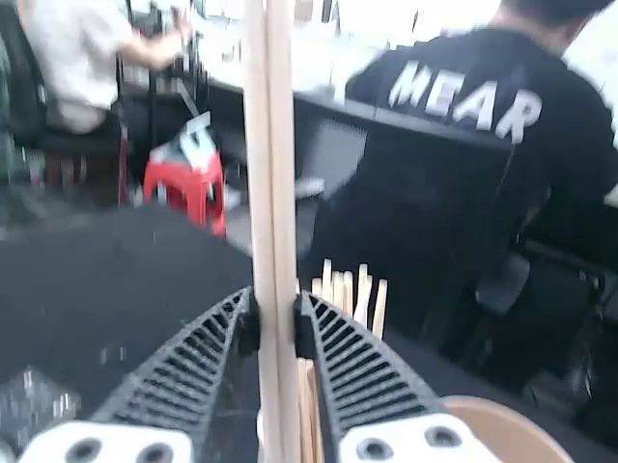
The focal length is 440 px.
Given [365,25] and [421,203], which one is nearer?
[421,203]

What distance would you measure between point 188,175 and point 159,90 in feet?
1.608

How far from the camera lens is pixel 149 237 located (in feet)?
2.060

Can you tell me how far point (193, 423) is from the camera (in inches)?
3.19

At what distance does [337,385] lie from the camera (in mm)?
93

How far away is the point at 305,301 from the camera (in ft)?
0.420

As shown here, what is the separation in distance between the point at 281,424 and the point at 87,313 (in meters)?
0.410

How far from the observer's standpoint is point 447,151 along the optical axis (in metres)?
0.637

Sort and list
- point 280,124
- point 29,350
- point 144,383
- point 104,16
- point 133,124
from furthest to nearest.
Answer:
point 133,124 > point 104,16 > point 29,350 > point 280,124 > point 144,383

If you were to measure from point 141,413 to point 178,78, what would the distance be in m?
1.937

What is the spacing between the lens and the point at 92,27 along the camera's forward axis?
56.05 inches

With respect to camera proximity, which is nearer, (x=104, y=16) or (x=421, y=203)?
(x=421, y=203)

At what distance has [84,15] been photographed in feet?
4.574

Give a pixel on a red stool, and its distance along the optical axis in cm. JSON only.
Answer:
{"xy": [185, 185], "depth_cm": 156.2}

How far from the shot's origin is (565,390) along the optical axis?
145.0cm

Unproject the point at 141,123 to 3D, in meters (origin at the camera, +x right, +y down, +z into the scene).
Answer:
(-0.662, -0.415, 1.799)

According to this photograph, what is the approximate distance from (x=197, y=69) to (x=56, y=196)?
31.39 inches

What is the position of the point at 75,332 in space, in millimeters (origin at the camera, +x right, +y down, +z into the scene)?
(-235, 111, 455)
